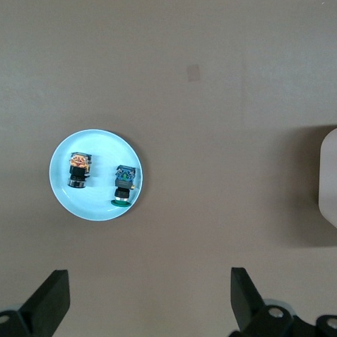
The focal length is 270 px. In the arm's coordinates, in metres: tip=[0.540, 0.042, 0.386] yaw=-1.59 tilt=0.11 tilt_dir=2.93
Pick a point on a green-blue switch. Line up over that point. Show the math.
Green-blue switch: pixel (125, 185)
Going straight down, the gripper lands at: (168, 162)
Gap right in the image ≈ -0.082 m
Gap up in the image ≈ -0.038 m
Image right, in the arm's axes = (cos(yaw), sin(yaw)) = (cos(-1.59), sin(-1.59)) = (-0.019, -1.000)
Image up, in the arm's axes = (-sin(yaw), cos(yaw)) = (1.000, -0.019)
Move = gap right · image right + gap up · image up = -0.082 · (-0.019, -1.000) + (-0.038) · (1.000, -0.019) = (-0.036, 0.083) m
Target = tip + move = (0.540, 0.042) + (-0.036, 0.083) = (0.504, 0.125) m
Distance to move = √((-0.036)² + 0.083²) = 0.090 m
Lined up already (within 0.02 m)? 0.090 ≥ 0.02, so no
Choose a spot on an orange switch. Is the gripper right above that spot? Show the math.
Orange switch: pixel (80, 170)
Going straight down, the gripper lands at: (168, 162)
Gap right in the image ≈ -0.168 m
Gap up in the image ≈ -0.007 m
Image right, in the arm's axes = (cos(yaw), sin(yaw)) = (cos(-1.59), sin(-1.59)) = (-0.019, -1.000)
Image up, in the arm's axes = (-sin(yaw), cos(yaw)) = (1.000, -0.019)
Move = gap right · image right + gap up · image up = -0.168 · (-0.019, -1.000) + (-0.007) · (1.000, -0.019) = (-0.004, 0.168) m
Target = tip + move = (0.540, 0.042) + (-0.004, 0.168) = (0.536, 0.210) m
Distance to move = √((-0.004)² + 0.168²) = 0.168 m
Lined up (within 0.02 m)? 0.168 ≥ 0.02, so no
